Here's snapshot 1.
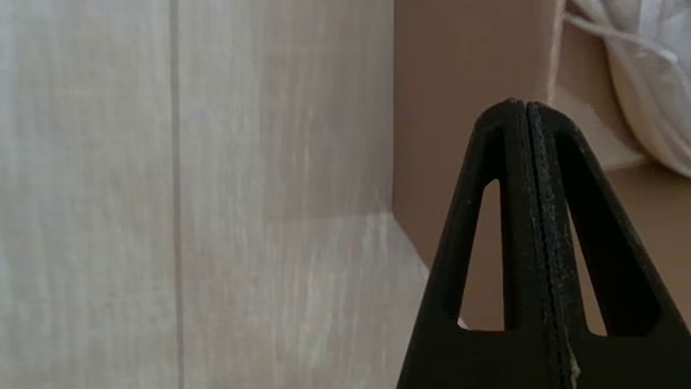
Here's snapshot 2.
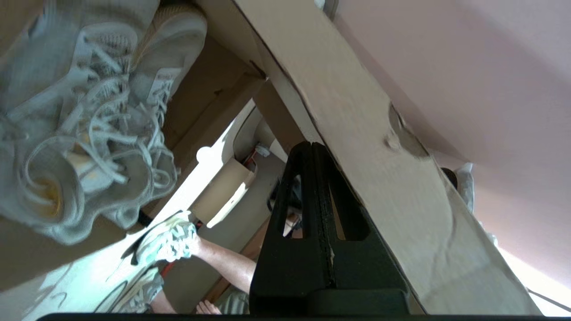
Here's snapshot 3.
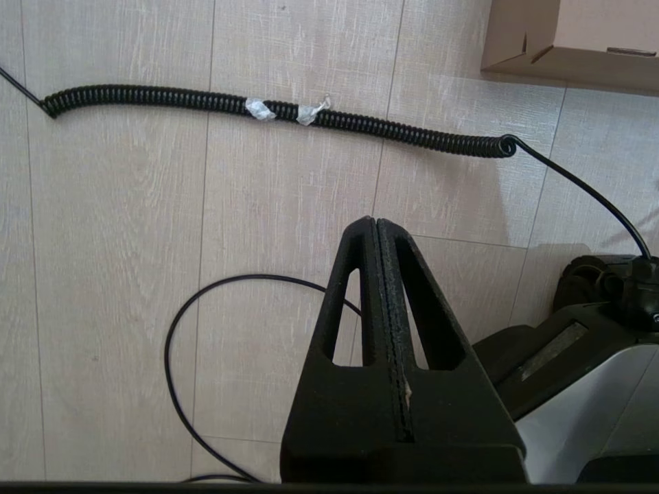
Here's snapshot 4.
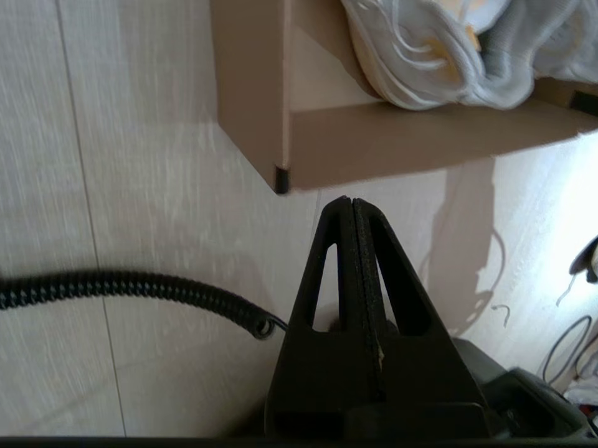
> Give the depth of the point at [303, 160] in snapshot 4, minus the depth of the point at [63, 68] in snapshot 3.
-0.231 m.
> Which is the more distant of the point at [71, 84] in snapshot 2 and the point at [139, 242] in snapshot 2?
The point at [139, 242] in snapshot 2.
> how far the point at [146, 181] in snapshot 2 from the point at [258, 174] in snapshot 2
About 1.085 m.
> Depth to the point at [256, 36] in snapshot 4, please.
About 0.207 m.
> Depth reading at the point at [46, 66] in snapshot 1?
About 0.252 m.
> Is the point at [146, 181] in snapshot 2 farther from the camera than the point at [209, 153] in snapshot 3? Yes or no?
No.
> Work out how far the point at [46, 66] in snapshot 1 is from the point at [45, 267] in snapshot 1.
About 0.080 m.
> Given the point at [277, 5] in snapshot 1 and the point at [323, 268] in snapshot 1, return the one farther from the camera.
The point at [323, 268] in snapshot 1.
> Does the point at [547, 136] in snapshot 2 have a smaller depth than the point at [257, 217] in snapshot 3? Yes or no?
No.
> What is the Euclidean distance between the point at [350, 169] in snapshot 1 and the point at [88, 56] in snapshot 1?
About 0.111 m.
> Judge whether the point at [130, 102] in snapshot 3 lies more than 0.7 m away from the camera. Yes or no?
No.
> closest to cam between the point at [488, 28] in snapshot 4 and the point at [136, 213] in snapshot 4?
The point at [488, 28] in snapshot 4.
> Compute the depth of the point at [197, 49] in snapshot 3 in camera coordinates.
About 0.482 m.
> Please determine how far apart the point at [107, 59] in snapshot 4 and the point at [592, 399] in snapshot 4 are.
About 1.690 m.
